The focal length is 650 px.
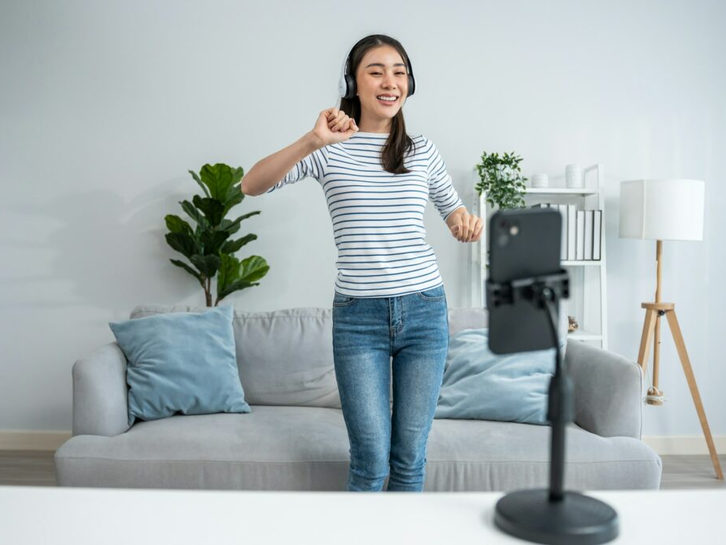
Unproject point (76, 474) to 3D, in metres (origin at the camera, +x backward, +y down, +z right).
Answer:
(-2.12, 0.65, -0.93)

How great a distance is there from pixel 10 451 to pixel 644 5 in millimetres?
4242

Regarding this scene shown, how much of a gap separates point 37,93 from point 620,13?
3238 mm

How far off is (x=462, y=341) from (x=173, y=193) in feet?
6.10

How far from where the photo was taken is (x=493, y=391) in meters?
2.44

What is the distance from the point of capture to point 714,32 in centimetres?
358

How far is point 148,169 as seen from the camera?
3.58m

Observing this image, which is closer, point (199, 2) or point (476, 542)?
point (476, 542)

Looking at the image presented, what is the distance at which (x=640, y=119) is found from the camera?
361 centimetres

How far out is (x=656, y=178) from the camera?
3484mm

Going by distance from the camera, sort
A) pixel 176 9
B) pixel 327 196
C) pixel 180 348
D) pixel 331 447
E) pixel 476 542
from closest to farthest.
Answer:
pixel 476 542, pixel 327 196, pixel 331 447, pixel 180 348, pixel 176 9

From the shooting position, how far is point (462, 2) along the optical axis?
356 cm

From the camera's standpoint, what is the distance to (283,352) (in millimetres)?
2705

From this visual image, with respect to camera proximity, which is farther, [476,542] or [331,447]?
[331,447]

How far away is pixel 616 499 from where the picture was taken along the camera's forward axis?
0.89m

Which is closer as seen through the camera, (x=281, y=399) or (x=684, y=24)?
(x=281, y=399)

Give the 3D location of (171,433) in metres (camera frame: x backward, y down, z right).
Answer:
(-2.26, 0.56, -0.66)

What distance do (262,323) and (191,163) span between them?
125cm

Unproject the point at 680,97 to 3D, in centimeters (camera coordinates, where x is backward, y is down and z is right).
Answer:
(-360, -98, 178)

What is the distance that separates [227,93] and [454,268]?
5.19 feet

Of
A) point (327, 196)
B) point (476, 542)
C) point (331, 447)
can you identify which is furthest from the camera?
point (331, 447)

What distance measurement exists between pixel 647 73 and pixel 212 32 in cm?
242

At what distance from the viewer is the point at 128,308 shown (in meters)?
3.59
